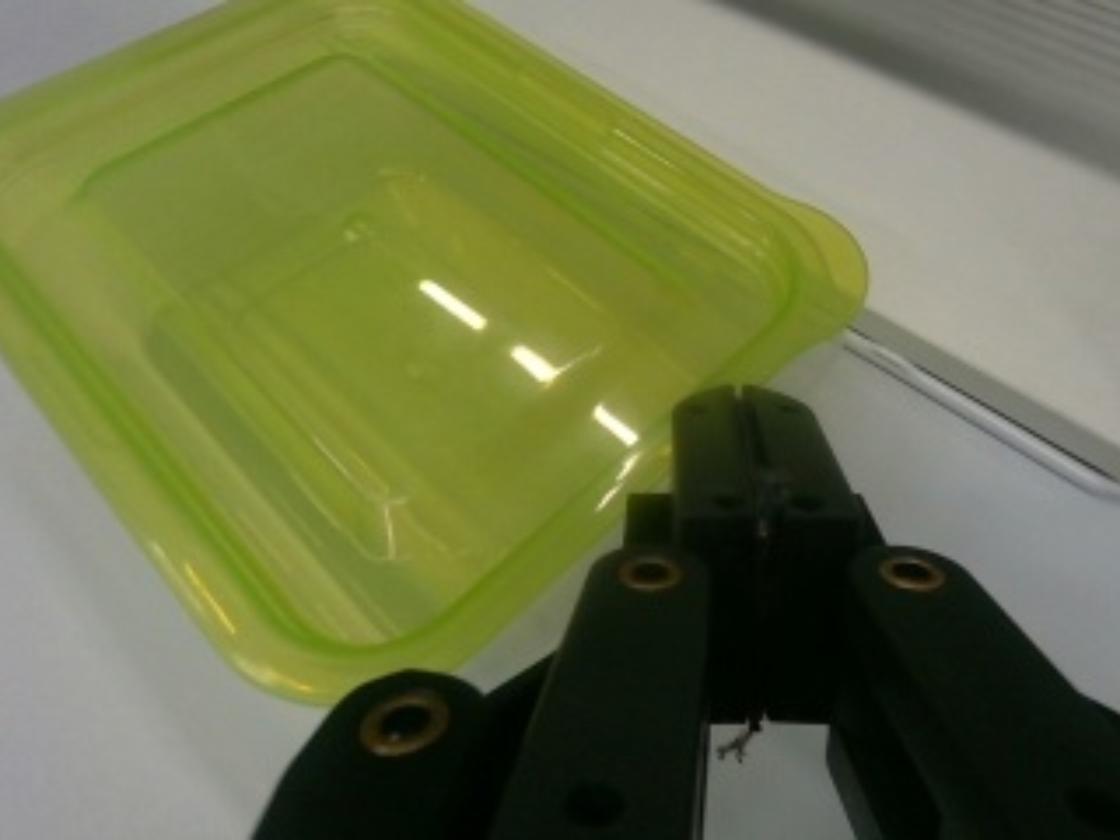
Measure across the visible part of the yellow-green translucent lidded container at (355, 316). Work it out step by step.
Real size ≈ 14.8 cm
Edges: (91, 478), (608, 94)
Size in pixels = √((608 - 91)² + (478 - 94)²) = 644 px
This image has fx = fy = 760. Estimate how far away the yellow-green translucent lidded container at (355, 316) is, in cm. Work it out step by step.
Distance from the camera = focal length · real size / size in pixels = 760 · 14.8 / 644 = 17.5 cm
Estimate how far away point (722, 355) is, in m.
0.174
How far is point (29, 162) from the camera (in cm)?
20.8
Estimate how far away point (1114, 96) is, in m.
0.210
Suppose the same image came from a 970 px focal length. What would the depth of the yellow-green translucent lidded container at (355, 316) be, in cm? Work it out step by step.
Distance from the camera = focal length · real size / size in pixels = 970 · 14.8 / 644 = 22.3 cm
